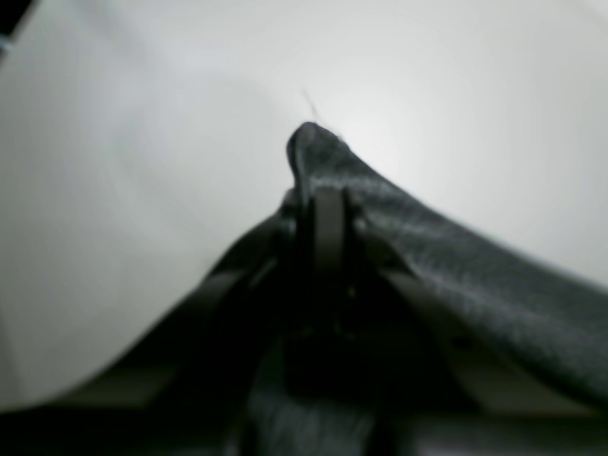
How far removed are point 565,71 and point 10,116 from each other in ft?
1.212

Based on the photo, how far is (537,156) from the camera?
0.222m

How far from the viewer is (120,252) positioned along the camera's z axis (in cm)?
19.8

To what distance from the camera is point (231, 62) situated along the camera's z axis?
0.229m

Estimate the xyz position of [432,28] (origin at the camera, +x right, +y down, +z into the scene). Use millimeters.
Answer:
(91, -140, 240)

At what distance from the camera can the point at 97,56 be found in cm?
22.9

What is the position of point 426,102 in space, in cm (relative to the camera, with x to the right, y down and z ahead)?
(8.1, -8.3, 22.7)

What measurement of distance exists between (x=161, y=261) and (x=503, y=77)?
253 millimetres

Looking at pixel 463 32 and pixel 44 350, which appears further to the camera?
pixel 463 32

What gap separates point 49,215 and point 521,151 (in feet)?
0.965

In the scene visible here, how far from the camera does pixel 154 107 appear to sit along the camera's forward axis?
0.722 ft

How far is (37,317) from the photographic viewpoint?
0.189 m

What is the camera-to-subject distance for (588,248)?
211 mm

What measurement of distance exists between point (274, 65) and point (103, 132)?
11.6cm

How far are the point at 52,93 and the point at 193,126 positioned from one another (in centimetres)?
9.3

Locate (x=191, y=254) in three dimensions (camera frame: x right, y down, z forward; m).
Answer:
(-0.064, 0.016, 0.199)

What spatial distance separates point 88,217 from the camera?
0.202m

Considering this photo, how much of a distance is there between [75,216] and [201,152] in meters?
0.081

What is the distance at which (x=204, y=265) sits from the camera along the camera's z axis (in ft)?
0.648
